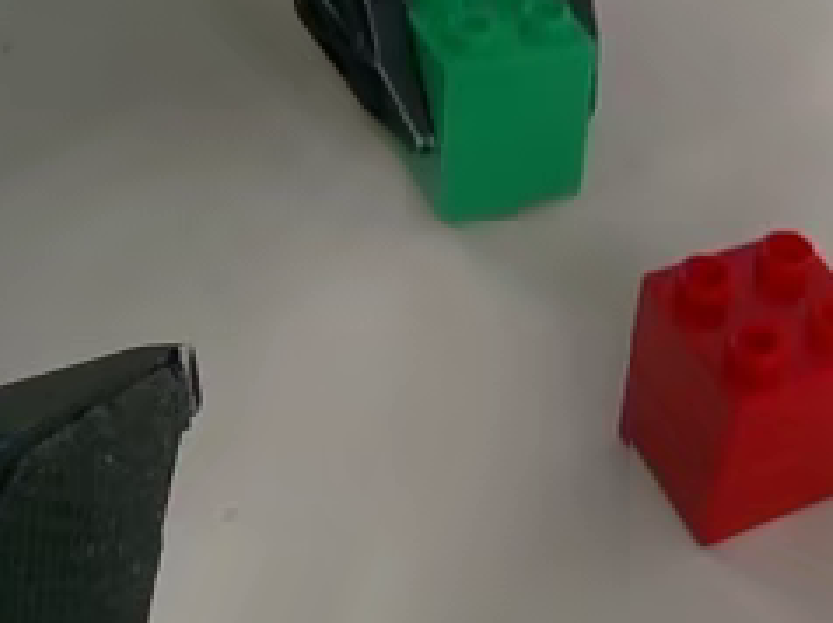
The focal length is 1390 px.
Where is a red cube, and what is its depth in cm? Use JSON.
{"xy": [761, 383], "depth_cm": 20.6}
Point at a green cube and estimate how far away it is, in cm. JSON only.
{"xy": [498, 82], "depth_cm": 26.5}
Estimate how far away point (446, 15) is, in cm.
27.0
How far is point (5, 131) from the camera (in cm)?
29.0
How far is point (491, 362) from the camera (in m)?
0.26
